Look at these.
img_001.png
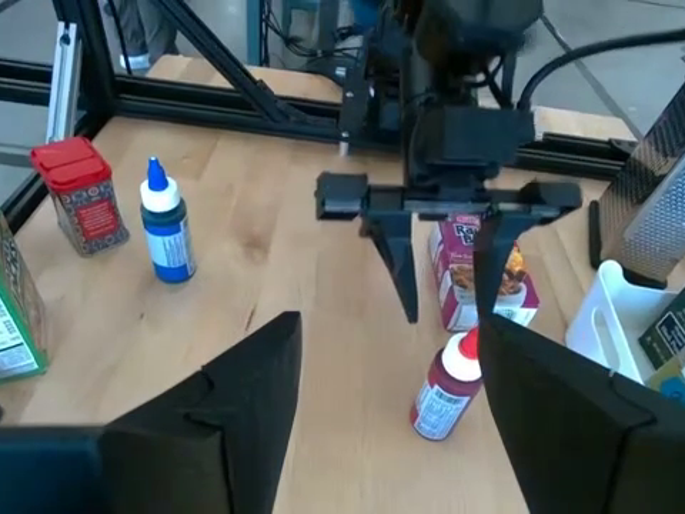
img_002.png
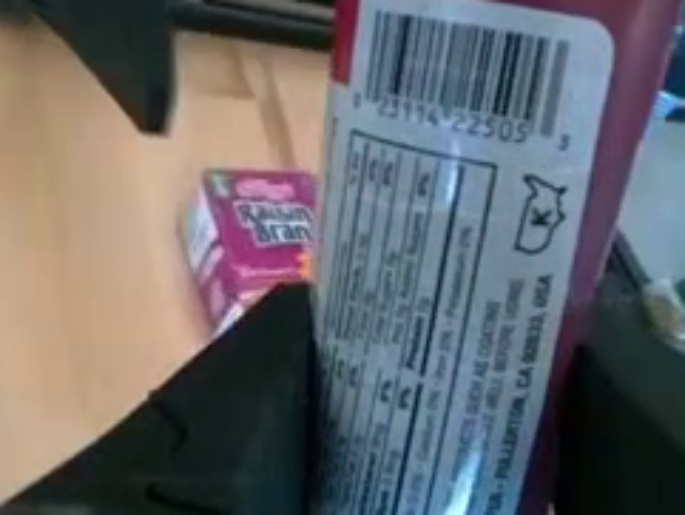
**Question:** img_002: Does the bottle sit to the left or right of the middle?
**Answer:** right

